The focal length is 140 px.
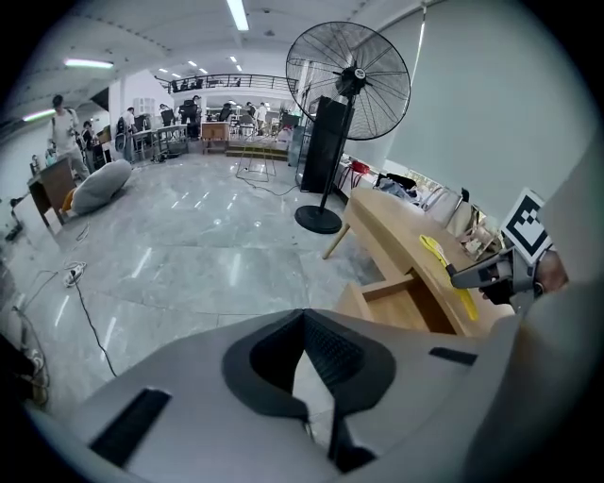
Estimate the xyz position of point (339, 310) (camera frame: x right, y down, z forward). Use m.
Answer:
(0.080, 0.151, 0.283)

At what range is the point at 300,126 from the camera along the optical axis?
7.017ft

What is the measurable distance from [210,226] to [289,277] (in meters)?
0.681

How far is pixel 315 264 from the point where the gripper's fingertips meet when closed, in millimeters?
737

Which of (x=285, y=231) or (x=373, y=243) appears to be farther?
(x=285, y=231)

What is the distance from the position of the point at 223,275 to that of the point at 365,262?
883 millimetres

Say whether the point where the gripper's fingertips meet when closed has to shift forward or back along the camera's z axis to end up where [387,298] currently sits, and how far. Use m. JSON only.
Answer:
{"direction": "forward", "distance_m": 0.206}

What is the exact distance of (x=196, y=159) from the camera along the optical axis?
2461 mm

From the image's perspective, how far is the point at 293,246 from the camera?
92.4 centimetres

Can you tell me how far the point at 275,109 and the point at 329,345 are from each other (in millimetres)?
5436

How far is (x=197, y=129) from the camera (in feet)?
9.337

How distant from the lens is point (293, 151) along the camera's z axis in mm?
2566

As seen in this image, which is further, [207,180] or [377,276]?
[207,180]

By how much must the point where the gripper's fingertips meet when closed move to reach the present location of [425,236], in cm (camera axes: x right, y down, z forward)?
(40.8, -6.7, 28.5)

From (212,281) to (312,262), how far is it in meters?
0.554

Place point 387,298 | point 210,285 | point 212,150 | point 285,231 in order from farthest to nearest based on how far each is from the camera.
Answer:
point 212,150
point 285,231
point 210,285
point 387,298

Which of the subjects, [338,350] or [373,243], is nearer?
[338,350]

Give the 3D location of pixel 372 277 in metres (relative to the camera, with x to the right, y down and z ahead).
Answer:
(0.444, 0.237, 0.834)

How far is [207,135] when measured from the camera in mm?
2688

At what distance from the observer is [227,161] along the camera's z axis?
2469mm

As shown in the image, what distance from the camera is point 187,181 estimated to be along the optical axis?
4.930 feet

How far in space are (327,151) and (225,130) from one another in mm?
3092

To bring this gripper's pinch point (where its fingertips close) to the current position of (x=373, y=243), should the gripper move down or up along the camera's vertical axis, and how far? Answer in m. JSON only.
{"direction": "up", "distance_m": 0.041}

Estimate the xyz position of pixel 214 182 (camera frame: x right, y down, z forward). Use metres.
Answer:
(-1.091, -0.727, 1.556)

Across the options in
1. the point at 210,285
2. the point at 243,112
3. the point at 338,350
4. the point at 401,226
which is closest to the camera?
the point at 338,350

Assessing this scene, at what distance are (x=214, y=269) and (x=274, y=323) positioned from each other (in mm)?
746

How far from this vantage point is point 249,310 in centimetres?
56.0
